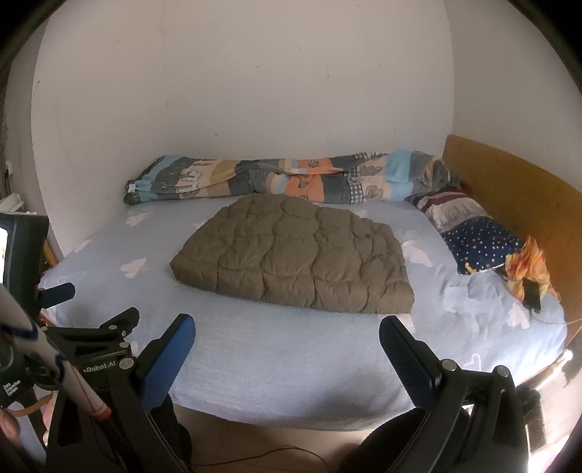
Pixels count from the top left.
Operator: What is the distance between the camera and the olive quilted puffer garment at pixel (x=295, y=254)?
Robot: about 0.446 meters
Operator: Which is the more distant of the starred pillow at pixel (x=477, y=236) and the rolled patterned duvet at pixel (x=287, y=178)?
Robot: the rolled patterned duvet
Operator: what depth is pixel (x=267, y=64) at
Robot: about 1.013 meters
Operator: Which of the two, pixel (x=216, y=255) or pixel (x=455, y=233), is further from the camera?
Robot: pixel (x=455, y=233)
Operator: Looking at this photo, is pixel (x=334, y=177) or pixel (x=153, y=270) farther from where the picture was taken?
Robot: pixel (x=334, y=177)
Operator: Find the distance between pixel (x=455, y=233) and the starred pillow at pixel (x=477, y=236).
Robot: about 0.102 meters
